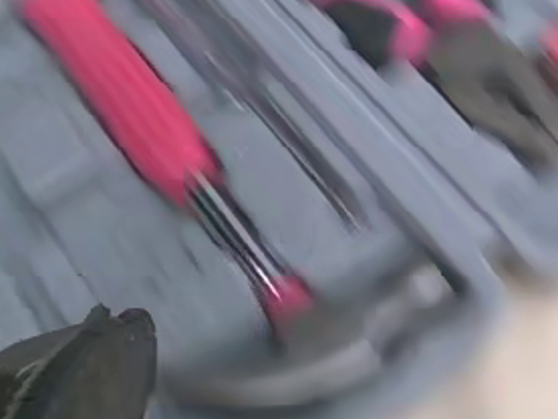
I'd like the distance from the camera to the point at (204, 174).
8.9 inches
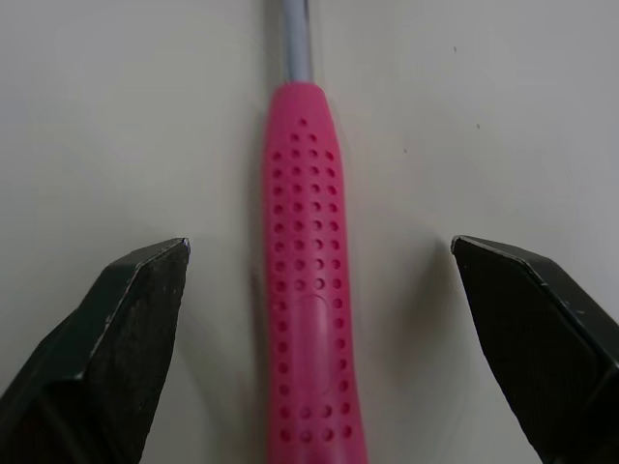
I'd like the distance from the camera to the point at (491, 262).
3.2 inches
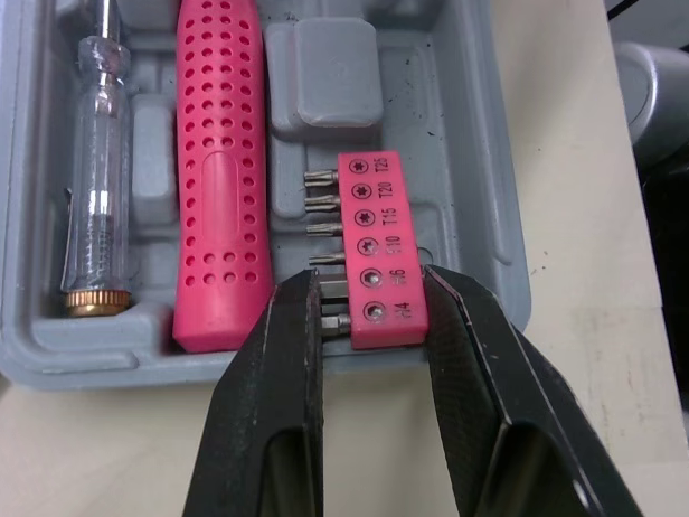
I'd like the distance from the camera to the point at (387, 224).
3.9 inches
